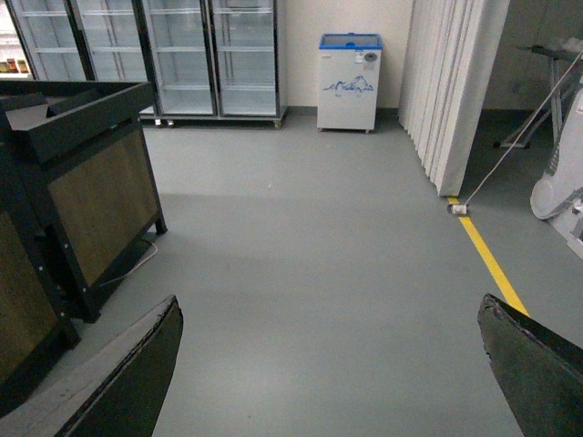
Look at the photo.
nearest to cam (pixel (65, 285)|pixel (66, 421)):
pixel (66, 421)
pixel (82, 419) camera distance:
6.5cm
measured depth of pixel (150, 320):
8.7cm
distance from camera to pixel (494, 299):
9.3cm
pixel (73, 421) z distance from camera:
6.3cm
